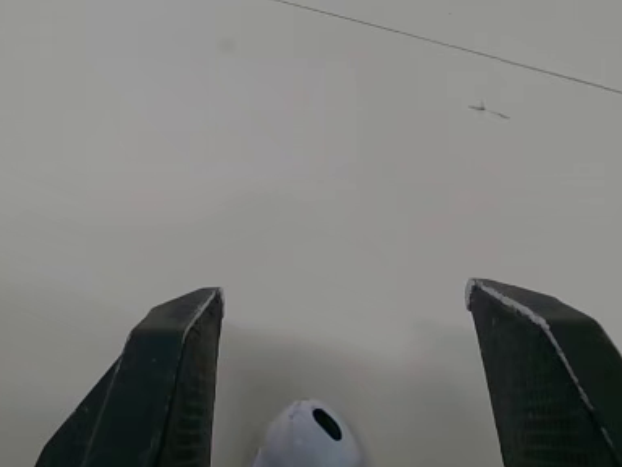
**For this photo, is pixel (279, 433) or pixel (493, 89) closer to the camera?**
pixel (279, 433)

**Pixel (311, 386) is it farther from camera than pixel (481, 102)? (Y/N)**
N

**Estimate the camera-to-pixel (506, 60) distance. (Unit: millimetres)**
207 mm

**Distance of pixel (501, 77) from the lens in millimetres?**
202 mm

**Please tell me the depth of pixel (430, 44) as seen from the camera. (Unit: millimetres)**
207 mm

